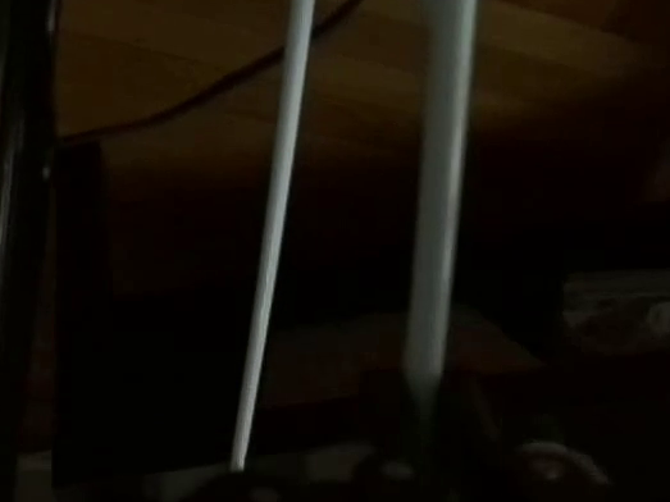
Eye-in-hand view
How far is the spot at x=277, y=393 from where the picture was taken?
Roughly 37.4 inches
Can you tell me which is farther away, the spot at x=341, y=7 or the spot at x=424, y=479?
The spot at x=341, y=7
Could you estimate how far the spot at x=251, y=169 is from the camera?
Roughly 43.5 inches
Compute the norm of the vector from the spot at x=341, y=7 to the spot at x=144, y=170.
Roughly 11.2 inches
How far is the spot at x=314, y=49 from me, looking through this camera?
Roughly 40.0 inches
